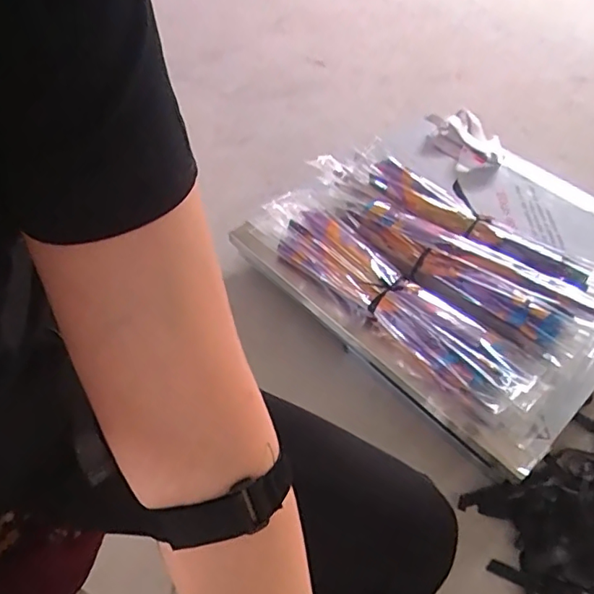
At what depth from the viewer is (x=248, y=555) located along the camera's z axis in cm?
28.8

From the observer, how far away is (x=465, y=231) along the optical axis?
117.3 cm

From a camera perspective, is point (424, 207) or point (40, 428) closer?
point (40, 428)

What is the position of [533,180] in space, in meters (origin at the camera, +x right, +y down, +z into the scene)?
(0.641, -0.316, 1.455)

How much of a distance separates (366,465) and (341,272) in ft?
1.992

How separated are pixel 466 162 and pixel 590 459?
0.796 metres

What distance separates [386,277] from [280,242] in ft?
0.800

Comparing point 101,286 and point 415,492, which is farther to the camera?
point 415,492

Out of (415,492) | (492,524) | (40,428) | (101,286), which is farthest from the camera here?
(492,524)

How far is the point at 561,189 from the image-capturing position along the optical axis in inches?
55.97

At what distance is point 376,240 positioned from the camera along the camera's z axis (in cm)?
117.8

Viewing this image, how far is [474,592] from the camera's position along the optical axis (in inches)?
34.19

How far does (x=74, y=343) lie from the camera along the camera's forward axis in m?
0.262

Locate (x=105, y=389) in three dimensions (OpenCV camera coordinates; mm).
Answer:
(-94, 46, 265)

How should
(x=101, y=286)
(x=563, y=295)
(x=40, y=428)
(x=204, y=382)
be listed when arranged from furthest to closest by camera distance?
(x=563, y=295) > (x=40, y=428) > (x=204, y=382) > (x=101, y=286)

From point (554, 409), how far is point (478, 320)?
0.210 m

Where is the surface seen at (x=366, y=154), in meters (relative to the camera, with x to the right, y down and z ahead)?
(0.165, -0.341, 1.283)

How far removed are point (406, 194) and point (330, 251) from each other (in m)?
0.244

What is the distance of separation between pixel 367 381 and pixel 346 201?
1.318 feet

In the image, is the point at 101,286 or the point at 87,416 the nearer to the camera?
the point at 101,286

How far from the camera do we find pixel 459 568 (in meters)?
0.906

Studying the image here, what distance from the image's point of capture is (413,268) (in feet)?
3.714

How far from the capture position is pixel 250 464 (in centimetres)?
28.7
